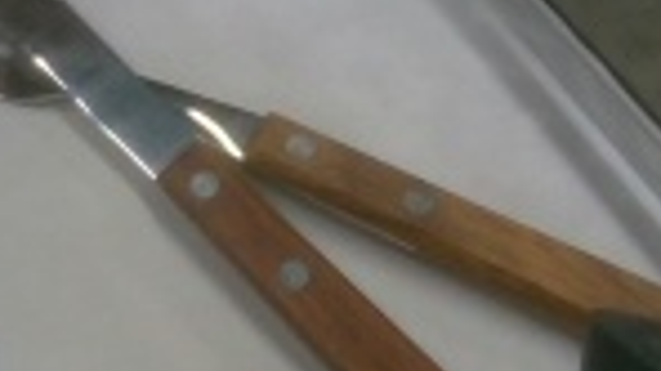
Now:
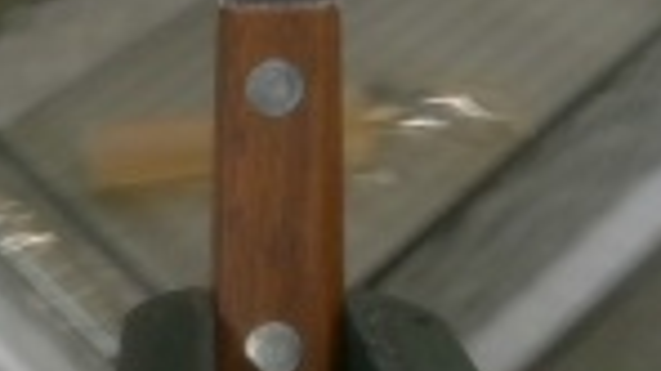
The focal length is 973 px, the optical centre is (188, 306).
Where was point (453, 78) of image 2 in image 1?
out of view
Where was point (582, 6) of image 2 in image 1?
out of view
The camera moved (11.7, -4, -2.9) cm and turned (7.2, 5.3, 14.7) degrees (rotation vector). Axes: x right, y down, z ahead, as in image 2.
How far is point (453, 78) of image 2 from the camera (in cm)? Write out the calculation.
Same point in image 1: out of view, so can't triangulate
Estimated depth ≈ 30.4 cm
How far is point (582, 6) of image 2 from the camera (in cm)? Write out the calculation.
Same point in image 1: out of view, so can't triangulate
Estimated depth ≈ 31.9 cm
